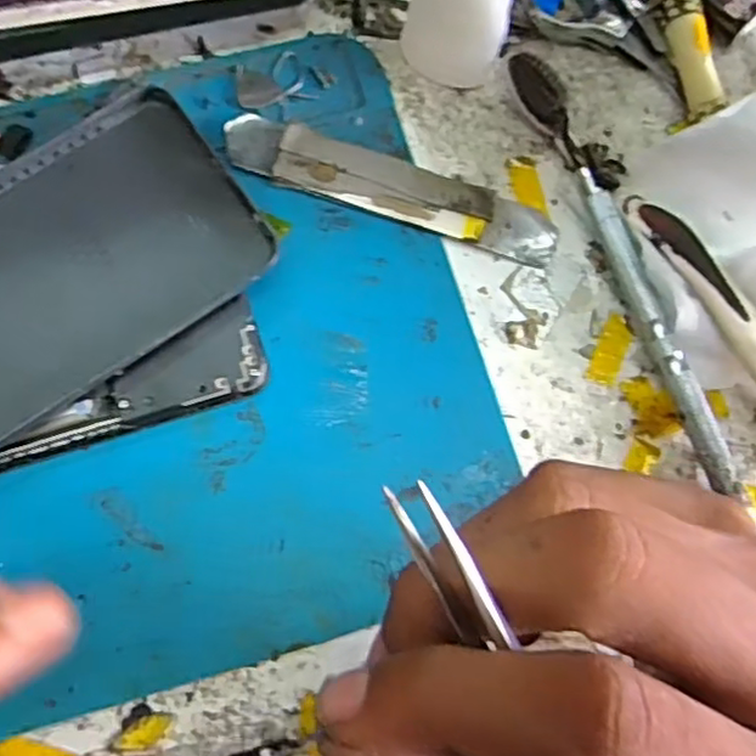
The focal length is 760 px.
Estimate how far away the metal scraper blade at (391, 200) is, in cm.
26.0
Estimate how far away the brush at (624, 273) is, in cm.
25.5
